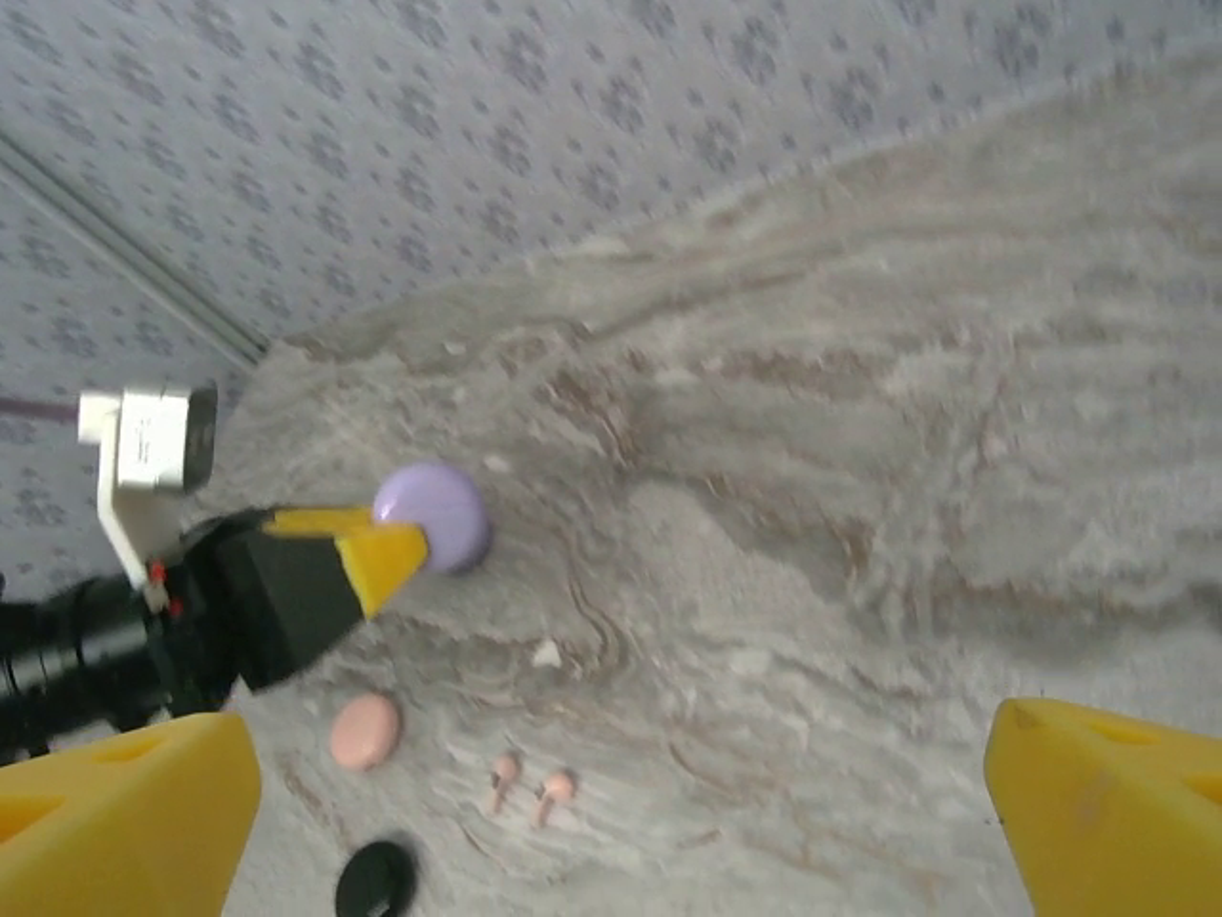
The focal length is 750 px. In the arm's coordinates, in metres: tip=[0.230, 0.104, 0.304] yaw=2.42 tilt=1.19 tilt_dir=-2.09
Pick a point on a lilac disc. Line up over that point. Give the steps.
Lilac disc: pixel (430, 495)
Where the gripper would land: below the picture
Error right in the picture ~ -0.145 m
Error up in the picture ~ 0.164 m
Picture right, in the arm's axes = (cos(yaw), sin(yaw)) = (cos(2.42), sin(2.42)) = (-0.751, 0.661)
Picture up, in the arm's axes = (-sin(yaw), cos(yaw)) = (-0.661, -0.751)
Move = error right * picture right + error up * picture up = -0.145 * (-0.751, 0.661) + 0.164 * (-0.661, -0.751) = (0.000, -0.219) m
Target = tip + move = (0.230, 0.104) + (0.000, -0.219) = (0.230, -0.115) m
Distance to move = sqrt(0.000**2 + (-0.219)**2) = 0.219 m
Lined up to begin with (within 0.02 m)? 0.219 >= 0.02, so no
